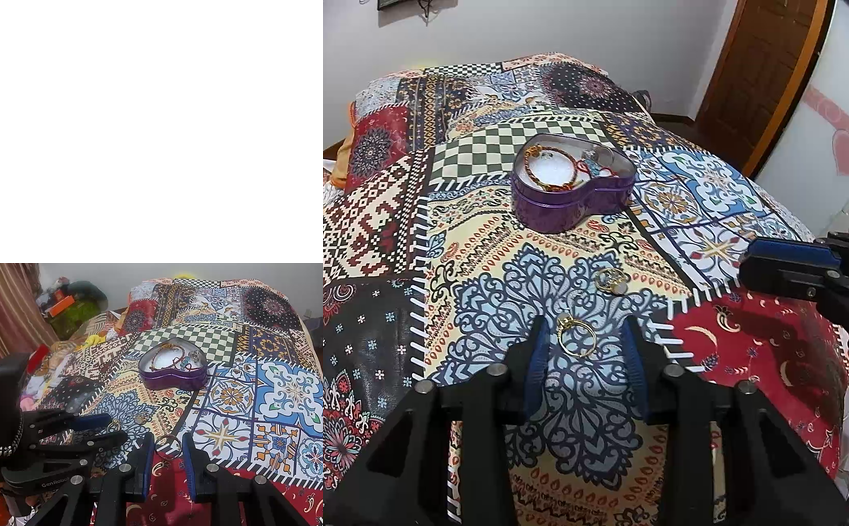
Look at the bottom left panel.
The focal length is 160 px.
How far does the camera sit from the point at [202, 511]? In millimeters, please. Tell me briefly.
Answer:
Close to 93 millimetres.
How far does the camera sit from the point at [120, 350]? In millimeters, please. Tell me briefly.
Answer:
Close to 347 millimetres.
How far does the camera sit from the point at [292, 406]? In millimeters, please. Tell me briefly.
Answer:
Close to 161 millimetres.
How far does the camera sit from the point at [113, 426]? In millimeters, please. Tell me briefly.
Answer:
Close to 198 millimetres.
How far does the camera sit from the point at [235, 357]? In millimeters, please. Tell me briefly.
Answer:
Close to 247 millimetres.
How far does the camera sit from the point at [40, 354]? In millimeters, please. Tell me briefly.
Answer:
Close to 972 millimetres.
